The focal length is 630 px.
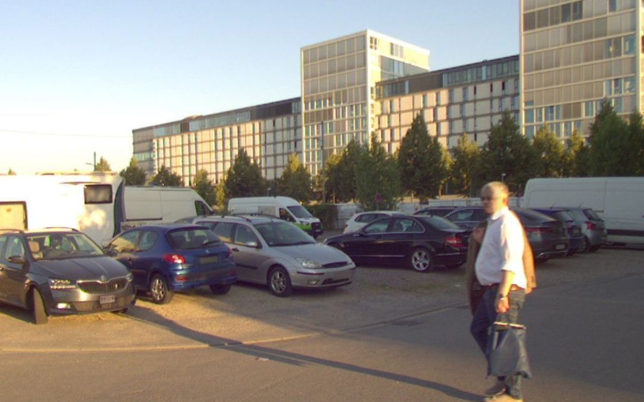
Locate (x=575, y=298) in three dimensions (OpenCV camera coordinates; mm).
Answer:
(4472, 1710, 11816)

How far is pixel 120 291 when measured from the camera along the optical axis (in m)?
9.76

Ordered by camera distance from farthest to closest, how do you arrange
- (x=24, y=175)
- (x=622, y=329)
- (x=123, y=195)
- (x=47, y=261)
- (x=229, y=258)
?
(x=123, y=195)
(x=24, y=175)
(x=229, y=258)
(x=47, y=261)
(x=622, y=329)

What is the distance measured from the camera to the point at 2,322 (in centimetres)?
938

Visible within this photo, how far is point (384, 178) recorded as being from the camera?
153 ft

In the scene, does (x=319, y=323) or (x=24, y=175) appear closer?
(x=319, y=323)

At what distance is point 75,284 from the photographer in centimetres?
896

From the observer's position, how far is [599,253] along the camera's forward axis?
21.0 metres

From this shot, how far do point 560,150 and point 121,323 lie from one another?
7595cm

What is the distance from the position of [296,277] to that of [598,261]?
10.4 m

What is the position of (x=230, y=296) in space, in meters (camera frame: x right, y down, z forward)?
(-1.77, 1.79, 11.81)

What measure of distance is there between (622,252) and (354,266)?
12.7m

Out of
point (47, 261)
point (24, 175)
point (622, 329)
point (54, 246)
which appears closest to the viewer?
point (622, 329)

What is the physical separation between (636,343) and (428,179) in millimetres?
68261

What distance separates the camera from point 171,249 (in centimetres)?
1106

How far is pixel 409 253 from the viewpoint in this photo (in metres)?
16.2

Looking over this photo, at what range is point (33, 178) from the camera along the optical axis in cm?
1388

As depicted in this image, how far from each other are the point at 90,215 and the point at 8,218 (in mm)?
2188

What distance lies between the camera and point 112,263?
33.2ft

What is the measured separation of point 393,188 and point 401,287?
3387 cm

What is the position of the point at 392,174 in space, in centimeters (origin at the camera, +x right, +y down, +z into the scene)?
(491, -182, 4612)

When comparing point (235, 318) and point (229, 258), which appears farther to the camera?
point (229, 258)

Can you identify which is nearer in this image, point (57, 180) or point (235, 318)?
point (235, 318)
